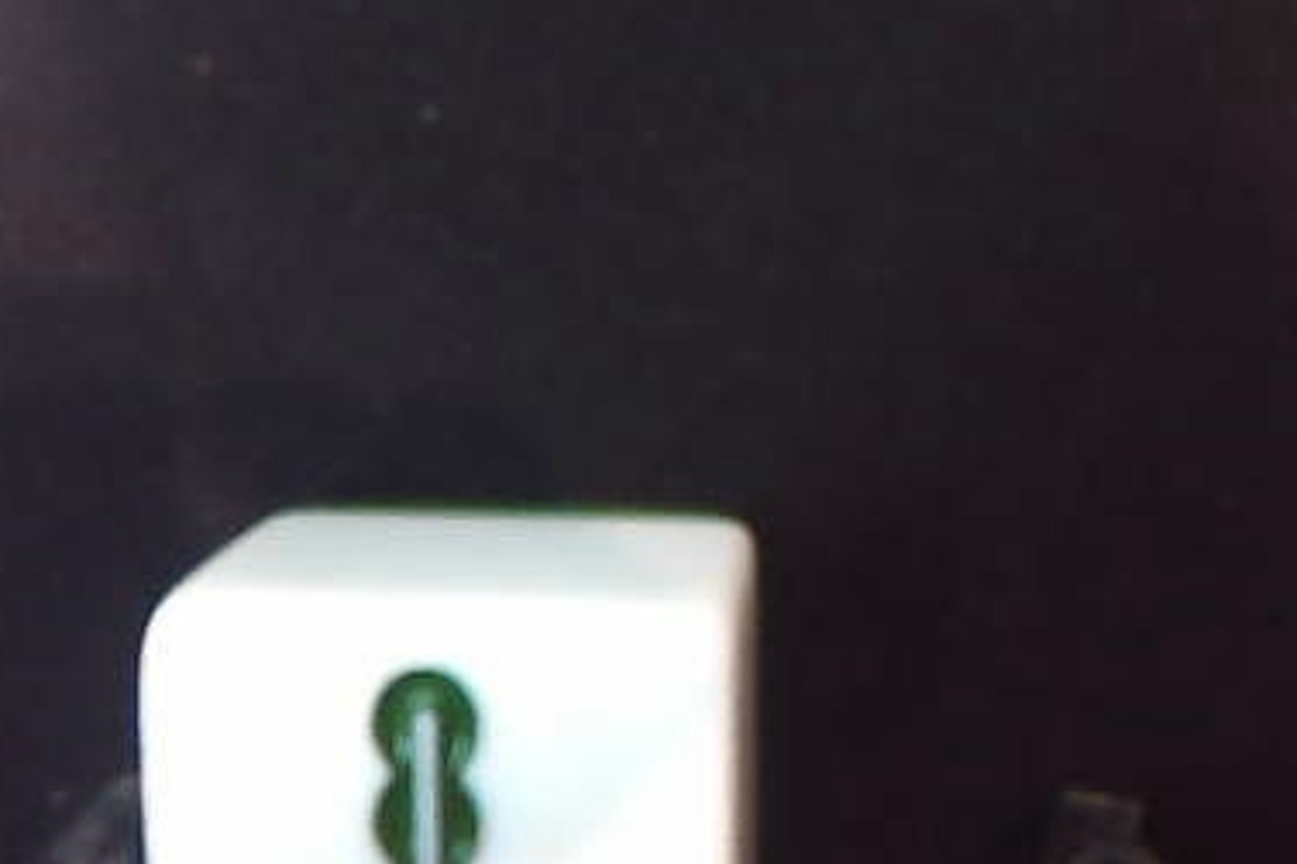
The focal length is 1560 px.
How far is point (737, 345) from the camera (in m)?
0.102
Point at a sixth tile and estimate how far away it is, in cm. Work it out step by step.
Position in the image: (448, 796)
Endpoints: (146, 788), (751, 788)
Apparent size = 751 - 146 = 605 px
Physical size ~ 3.4 cm
Distance = focal length * physical size / apparent size = 1560 * 3.4 / 605 = 8.8 cm
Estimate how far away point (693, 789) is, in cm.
8.6
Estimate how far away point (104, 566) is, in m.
0.108
